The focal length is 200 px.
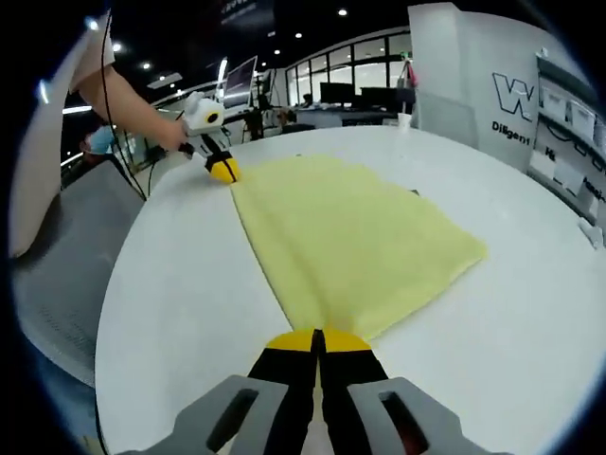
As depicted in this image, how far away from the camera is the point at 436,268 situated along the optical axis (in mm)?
146

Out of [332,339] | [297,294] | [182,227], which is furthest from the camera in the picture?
[182,227]

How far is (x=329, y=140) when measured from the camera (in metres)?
0.555

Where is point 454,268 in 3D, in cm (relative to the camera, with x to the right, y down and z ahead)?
(12.1, 2.7, 14.3)

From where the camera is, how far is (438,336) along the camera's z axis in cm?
10.6

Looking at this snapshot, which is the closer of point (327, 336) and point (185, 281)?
point (327, 336)

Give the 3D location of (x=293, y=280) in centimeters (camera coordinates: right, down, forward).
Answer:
(-1.7, 3.3, 15.6)

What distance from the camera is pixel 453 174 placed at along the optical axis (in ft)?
1.088

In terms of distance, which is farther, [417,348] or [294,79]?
[294,79]

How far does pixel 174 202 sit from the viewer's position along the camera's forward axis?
311 mm

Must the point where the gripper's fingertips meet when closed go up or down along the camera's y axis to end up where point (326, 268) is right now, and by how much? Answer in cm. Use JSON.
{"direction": "up", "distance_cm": 3.0}

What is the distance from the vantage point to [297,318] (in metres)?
0.128

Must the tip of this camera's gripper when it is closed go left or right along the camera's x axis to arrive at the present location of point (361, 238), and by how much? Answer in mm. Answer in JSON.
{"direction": "right", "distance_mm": 33}

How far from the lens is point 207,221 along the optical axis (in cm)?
23.9

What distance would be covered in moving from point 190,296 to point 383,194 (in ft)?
0.823

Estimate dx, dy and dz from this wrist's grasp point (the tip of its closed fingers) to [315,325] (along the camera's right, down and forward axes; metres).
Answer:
(-0.010, 0.002, -0.004)

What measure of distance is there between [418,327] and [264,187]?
0.276 metres

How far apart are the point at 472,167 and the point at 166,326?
65.6 cm

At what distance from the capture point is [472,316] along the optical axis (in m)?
0.110

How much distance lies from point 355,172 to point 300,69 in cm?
641.3

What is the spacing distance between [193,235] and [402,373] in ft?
0.829

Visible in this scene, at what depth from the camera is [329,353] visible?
3.05 inches

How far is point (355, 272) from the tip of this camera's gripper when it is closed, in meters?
0.044

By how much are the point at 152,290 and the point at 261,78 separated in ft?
11.558

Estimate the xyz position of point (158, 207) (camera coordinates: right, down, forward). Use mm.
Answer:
(-309, -61, 307)

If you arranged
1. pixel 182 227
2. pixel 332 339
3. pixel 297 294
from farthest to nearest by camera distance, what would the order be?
pixel 182 227 > pixel 297 294 > pixel 332 339

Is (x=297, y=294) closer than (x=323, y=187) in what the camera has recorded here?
Yes
